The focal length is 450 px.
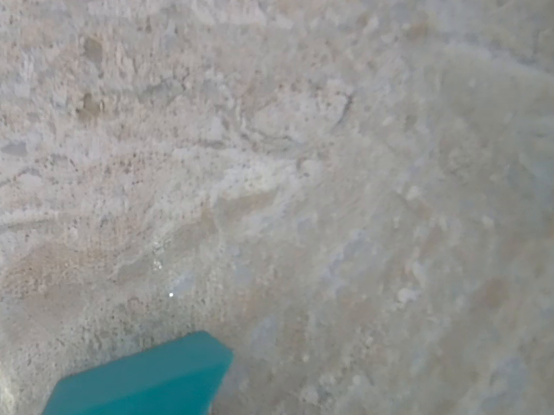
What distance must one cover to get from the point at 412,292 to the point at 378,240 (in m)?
0.02

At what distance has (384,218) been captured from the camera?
14.0cm

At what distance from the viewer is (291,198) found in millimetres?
132

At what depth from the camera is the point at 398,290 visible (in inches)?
5.53

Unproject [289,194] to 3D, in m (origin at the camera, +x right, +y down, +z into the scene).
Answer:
(0.002, -0.003, 0.132)

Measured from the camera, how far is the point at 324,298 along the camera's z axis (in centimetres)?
13.3

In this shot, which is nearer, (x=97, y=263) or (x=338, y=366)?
(x=97, y=263)

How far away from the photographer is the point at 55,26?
0.373ft

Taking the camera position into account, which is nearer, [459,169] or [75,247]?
[75,247]

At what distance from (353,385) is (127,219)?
76 millimetres

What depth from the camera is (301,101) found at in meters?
0.13

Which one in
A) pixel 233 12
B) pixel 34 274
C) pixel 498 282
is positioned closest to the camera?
pixel 34 274

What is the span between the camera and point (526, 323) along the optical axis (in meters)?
0.15

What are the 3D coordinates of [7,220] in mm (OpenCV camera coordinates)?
(-70, 2, 106)

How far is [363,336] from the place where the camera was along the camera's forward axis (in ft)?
0.45

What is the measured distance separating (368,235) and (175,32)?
7.3 cm

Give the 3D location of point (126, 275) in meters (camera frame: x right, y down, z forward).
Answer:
(-0.039, 0.017, 0.115)

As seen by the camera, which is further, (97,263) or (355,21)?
(355,21)

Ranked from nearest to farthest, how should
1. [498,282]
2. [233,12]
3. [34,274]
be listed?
[34,274]
[233,12]
[498,282]

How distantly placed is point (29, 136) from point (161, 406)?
0.239 ft

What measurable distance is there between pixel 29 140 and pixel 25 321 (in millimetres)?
46

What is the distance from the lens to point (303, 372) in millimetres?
130

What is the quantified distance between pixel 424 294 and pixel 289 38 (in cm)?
7.5
